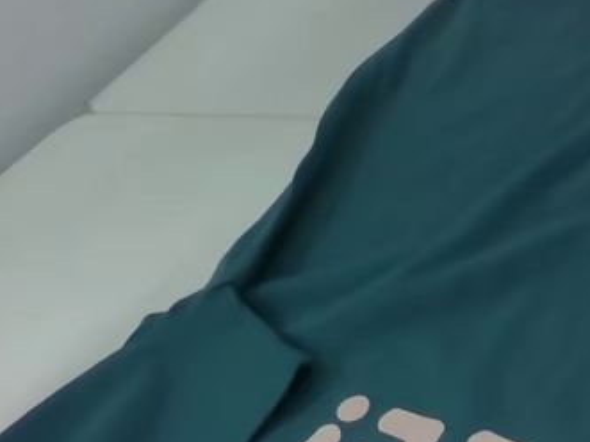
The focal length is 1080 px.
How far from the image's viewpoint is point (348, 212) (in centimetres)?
54.6

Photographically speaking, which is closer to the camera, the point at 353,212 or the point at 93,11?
the point at 353,212

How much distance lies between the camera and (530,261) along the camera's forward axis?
0.445m

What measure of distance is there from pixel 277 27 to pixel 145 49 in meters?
0.192

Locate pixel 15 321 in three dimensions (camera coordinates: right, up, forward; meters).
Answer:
(-0.169, -0.061, 0.644)

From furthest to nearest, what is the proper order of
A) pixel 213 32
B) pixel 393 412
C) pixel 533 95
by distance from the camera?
pixel 213 32 > pixel 533 95 > pixel 393 412

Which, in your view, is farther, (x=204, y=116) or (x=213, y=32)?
(x=213, y=32)

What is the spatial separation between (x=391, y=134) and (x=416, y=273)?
0.454 ft

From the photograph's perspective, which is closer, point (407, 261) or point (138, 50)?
point (407, 261)

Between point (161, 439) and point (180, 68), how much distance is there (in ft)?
1.504

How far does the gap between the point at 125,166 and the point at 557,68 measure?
0.322 meters

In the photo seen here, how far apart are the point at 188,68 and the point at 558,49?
1.167ft

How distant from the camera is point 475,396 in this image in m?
0.400

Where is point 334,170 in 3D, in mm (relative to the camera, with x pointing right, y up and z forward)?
(21, 28, 588)

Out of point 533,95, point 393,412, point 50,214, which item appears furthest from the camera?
point 50,214

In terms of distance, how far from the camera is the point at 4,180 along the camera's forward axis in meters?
0.860

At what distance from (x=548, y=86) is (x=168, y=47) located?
448mm

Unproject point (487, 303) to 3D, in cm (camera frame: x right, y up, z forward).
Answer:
(7.6, -3.3, 43.7)

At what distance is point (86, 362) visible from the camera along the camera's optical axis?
566mm

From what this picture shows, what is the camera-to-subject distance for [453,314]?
442 millimetres

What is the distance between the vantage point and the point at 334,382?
17.48 inches

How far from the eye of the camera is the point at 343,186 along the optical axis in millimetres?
571

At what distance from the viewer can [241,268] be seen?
1.722ft
